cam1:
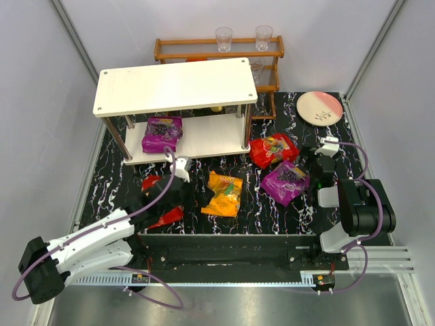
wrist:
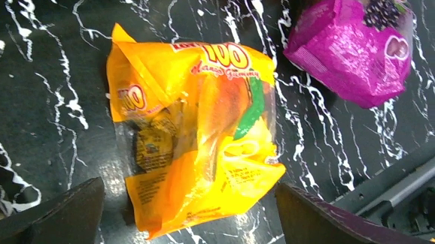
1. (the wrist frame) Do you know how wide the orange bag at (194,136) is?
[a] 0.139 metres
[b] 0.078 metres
[a]
